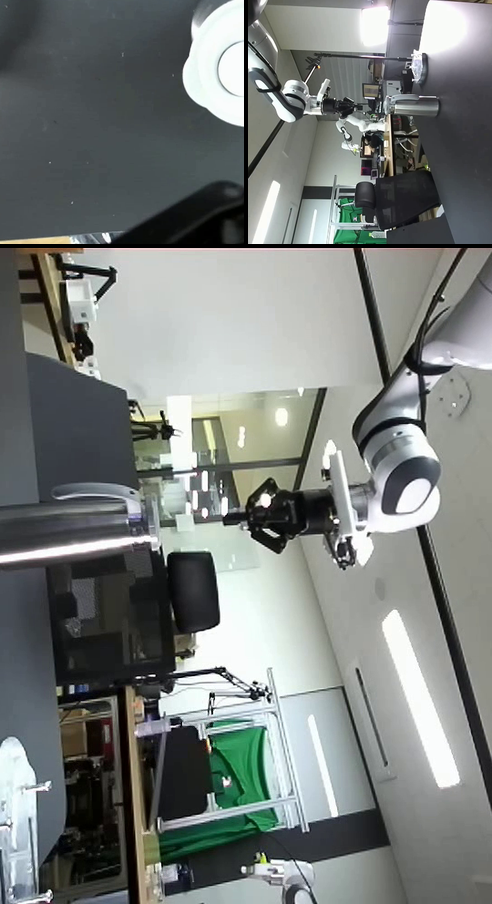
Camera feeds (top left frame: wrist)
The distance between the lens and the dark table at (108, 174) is 58.1 centimetres.
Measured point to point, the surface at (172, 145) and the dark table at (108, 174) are 10.0 centimetres apart.
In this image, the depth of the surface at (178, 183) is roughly 56.5 centimetres.
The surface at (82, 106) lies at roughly 55.3 centimetres from the camera.
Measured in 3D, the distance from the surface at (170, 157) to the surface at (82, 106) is 13.4 centimetres.
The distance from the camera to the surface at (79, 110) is 55.7 centimetres.
